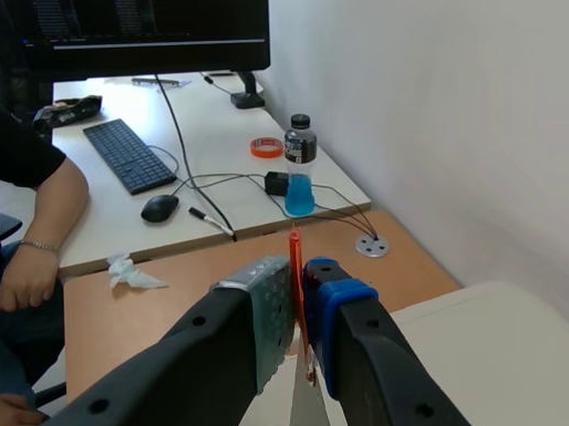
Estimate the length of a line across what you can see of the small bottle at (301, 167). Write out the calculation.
Real size ~ 22.6 cm
Opposite edges: (301, 114), (301, 215)
Size in pixels = 215 - 114 = 101 px
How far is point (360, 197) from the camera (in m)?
1.079
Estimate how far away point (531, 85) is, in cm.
60.7
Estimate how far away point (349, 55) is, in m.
1.020
